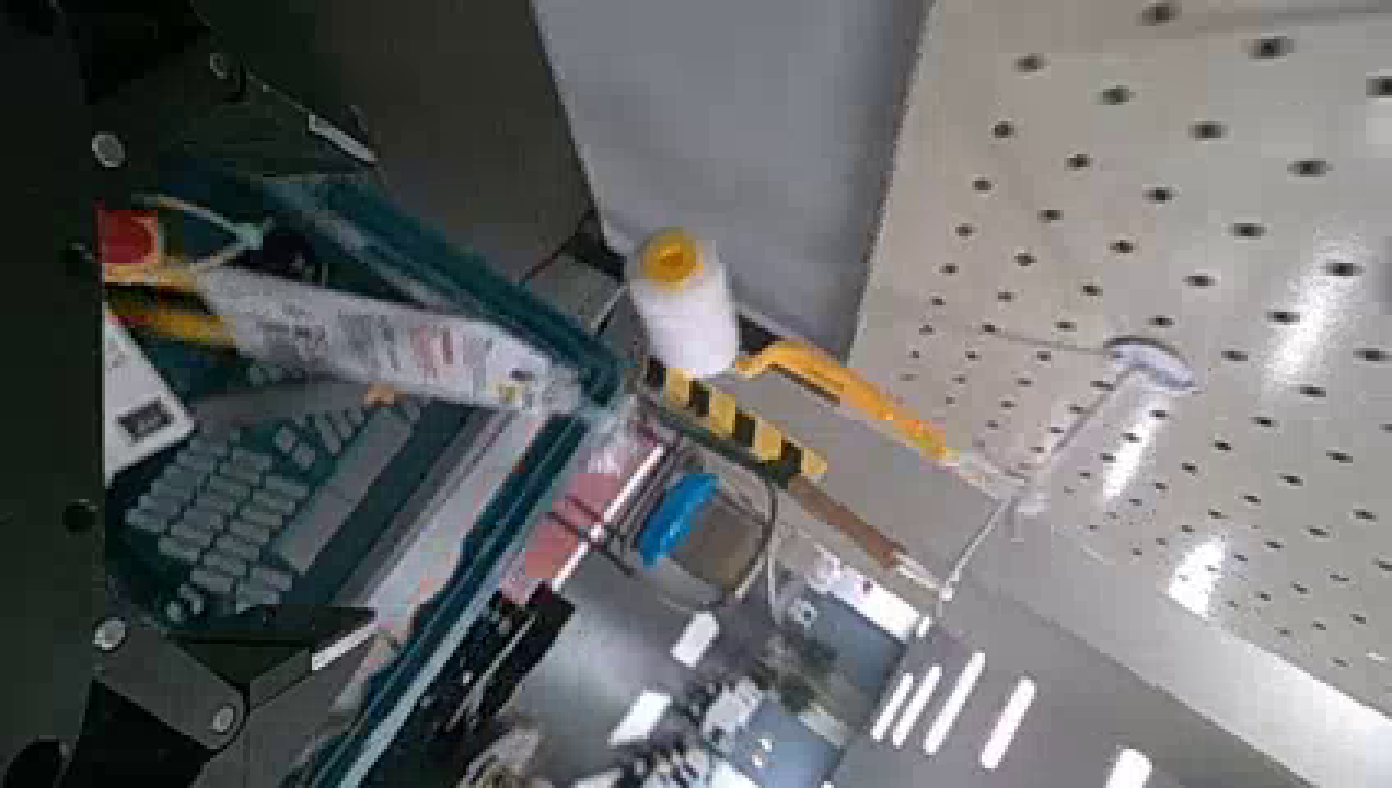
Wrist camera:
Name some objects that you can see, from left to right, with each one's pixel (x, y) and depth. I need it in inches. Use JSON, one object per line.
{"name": "white paint roller", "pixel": [681, 293], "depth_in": 11.8}
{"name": "white pegboard", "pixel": [1071, 175], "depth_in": 10.3}

